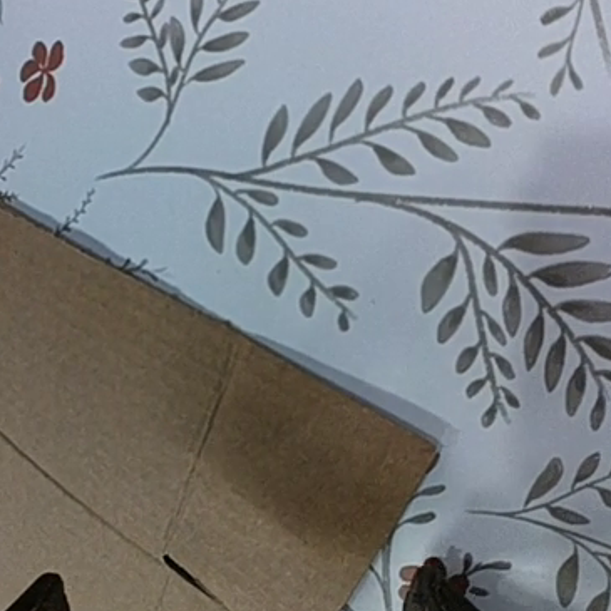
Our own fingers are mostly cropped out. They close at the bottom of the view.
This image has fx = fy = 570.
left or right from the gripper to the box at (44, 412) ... left
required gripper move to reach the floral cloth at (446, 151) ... 3 centimetres to the right / 7 centimetres up / 2 centimetres forward
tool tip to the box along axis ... 5 centimetres
